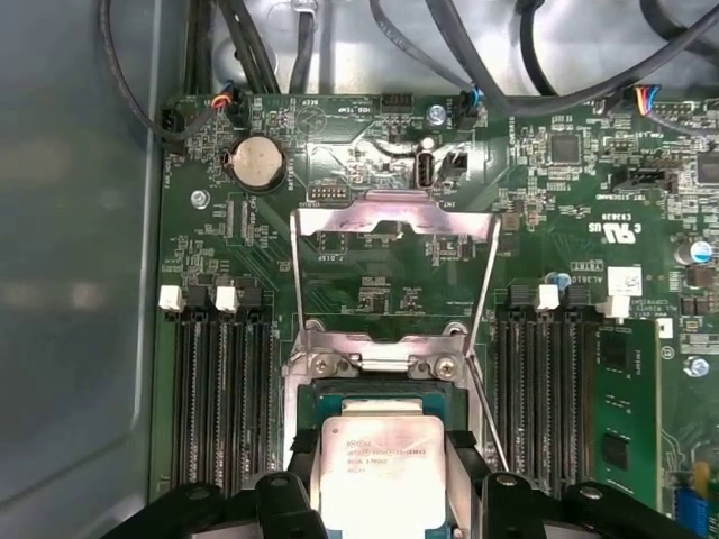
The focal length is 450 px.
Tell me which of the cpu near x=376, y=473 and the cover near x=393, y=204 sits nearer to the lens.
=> cover
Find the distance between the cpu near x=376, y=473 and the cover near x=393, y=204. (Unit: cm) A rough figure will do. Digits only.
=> 9
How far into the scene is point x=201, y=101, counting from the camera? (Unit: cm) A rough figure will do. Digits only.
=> 18
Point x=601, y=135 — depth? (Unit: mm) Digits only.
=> 178
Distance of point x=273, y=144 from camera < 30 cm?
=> yep
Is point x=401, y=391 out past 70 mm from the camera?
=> yep
